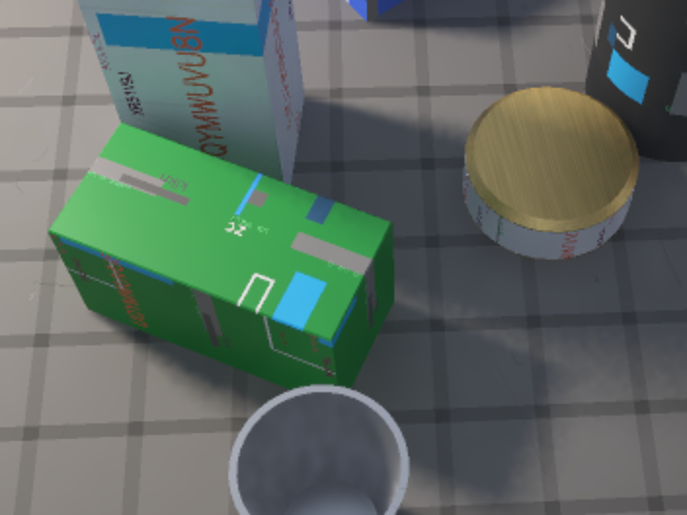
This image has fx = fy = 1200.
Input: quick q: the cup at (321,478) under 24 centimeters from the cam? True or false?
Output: False.
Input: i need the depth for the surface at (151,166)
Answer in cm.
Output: 53.6 centimeters.
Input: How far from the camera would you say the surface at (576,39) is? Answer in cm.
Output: 65.4 centimeters.
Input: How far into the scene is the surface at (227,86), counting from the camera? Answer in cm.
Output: 52.9 centimeters.
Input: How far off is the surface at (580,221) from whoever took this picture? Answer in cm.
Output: 55.8 centimeters.
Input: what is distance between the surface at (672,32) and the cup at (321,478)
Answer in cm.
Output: 25.4 centimeters.
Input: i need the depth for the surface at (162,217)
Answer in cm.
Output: 52.2 centimeters.
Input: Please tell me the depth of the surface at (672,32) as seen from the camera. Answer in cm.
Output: 53.2 centimeters.
